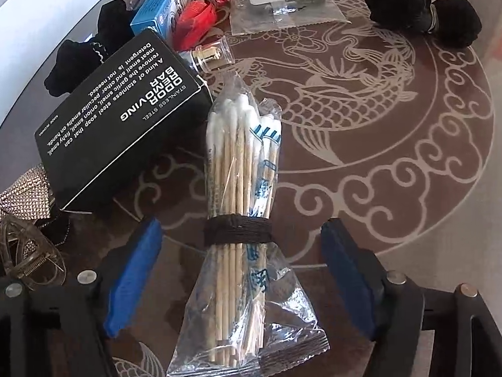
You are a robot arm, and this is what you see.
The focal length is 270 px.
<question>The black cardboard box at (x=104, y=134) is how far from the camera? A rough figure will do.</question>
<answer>Estimated at 13 centimeters.</answer>
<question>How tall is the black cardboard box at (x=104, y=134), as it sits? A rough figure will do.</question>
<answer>I'd say 5 centimeters.</answer>
